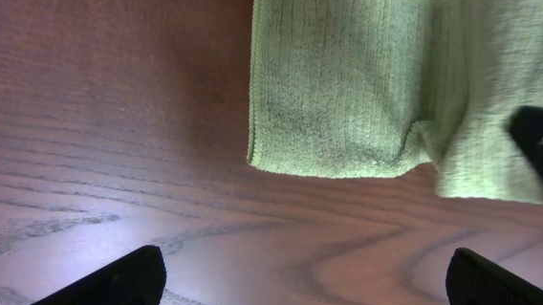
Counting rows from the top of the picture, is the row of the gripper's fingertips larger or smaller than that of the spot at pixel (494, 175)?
The row number is larger for the gripper's fingertips.

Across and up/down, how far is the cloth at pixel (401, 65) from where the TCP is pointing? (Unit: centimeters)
7.6 cm right and 2.8 cm up in the gripper's own frame.

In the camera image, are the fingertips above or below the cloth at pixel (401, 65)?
The fingertips appear below the cloth at pixel (401, 65) in the camera image.

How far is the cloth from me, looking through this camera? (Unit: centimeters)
It's roughly 23.9 cm from the lens.

